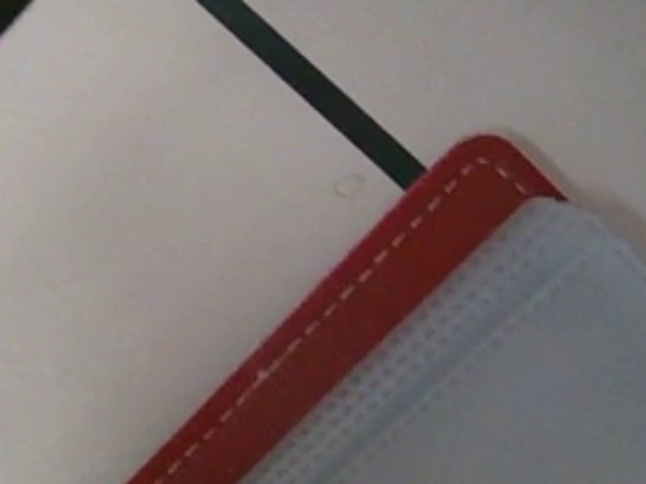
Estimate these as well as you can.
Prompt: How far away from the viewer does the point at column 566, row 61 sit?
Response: About 11.9 centimeters from the camera.

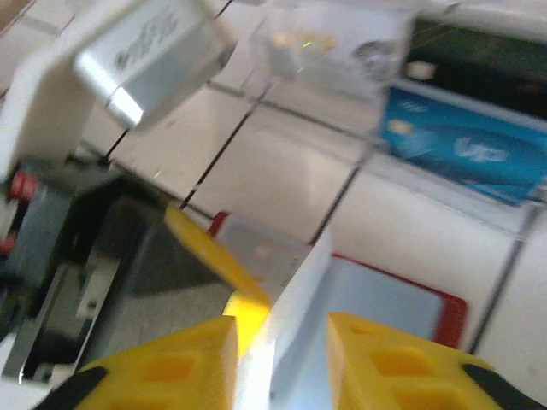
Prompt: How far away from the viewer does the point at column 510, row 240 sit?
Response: About 18.1 centimeters from the camera.

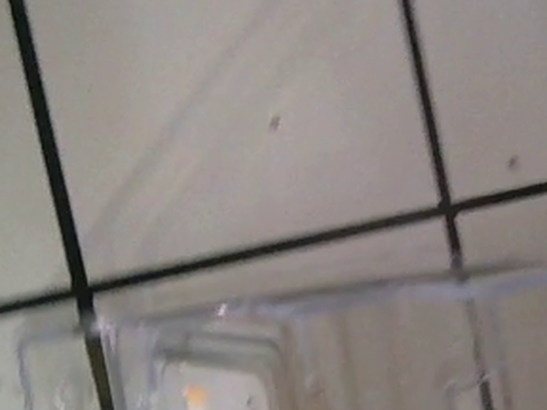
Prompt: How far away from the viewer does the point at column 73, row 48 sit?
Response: About 19.4 centimeters from the camera.

